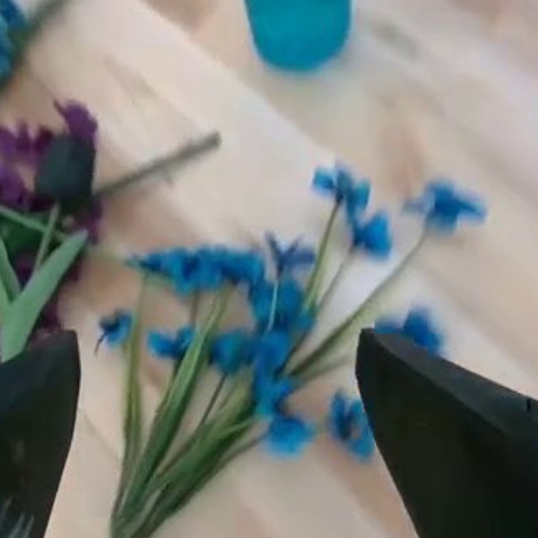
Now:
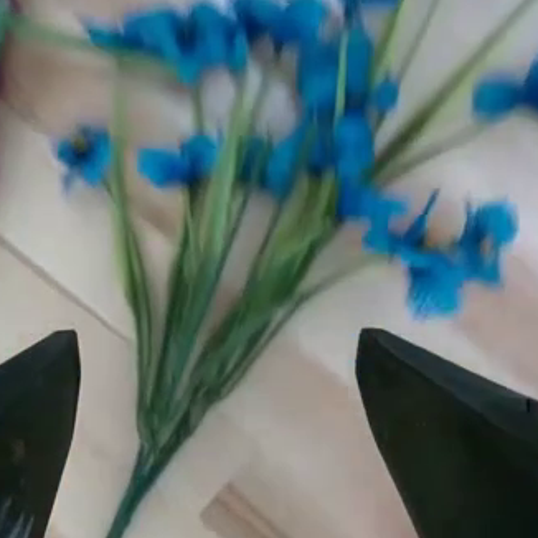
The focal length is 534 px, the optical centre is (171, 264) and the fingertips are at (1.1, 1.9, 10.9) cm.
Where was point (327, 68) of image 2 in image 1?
[263, 298]
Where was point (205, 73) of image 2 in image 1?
[201, 291]
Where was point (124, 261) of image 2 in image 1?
[125, 400]
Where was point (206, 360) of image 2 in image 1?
[165, 481]
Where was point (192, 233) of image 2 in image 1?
[172, 387]
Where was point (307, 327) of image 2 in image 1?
[243, 476]
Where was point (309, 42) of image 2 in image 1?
[258, 280]
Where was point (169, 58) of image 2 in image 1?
[176, 278]
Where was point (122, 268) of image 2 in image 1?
[124, 405]
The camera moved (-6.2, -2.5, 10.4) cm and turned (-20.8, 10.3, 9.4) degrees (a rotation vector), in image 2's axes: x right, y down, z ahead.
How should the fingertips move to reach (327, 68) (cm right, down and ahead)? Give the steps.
In image 1: (263, 298)
Lens distortion: small
With the camera's turn undone = (263, 298) rotated by (20.8, -10.3, -9.4) degrees = (156, 92)
Shift in x = 156 - 327 = -171 px
Pixels from centre = 156 - 171 = -15 px
Depth = (focal length * move right - pixels from centre * move ahead) / shift = (534 * (-6.2) - (-15) * 10.4) / (-171) = (-3310.8 - (-156)) / (-171) = -3154.8 / (-171) = 18.4 cm
Right of the camera = (x - centre x) * depth / focal length = (327 - 171) * 18.4 / 534 = 5.4 cm
Down from the camera = (y - centre y) * depth / focal length = (68 - 264) * 18.4 / 534 = -6.8 cm
From the fingertips = (right, down, depth) - fingertips = (5.4, -6.8, 18.4) - (1.1, 1.9, 10.9) = (4.3, -8.7, 7.5) cm
Between the fingers? no
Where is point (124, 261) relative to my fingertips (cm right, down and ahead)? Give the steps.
In image 1: (125, 400)
Lens distortion: small
With the camera's turn undone = (125, 400) rotated by (20.8, -10.3, -9.4) degrees = (35, 218)
Shift in x = 35 - 124 = -89 px
Pixels from centre = 35 - 171 = -136 px
Depth = (focal length * move right - pixels from centre * move ahead) / shift = (534 * (-6.2) - (-136) * 10.4) / (-89) = (-3310.8 - (-1414.4)) / (-89) = -1896.4 / (-89) = 21.3 cm
Right of the camera = (x - centre x) * depth / focal length = (124 - 171) * 21.3 / 534 = -1.9 cm
Down from the camera = (y - centre y) * depth / focal length = (261 - 264) * 21.3 / 534 = -0.1 cm
From the fingertips = (right, down, depth) - fingertips = (-1.9, -0.1, 21.3) - (1.1, 1.9, 10.9) = (-3.0, -2.0, 10.4) cm
Between the fingers? no
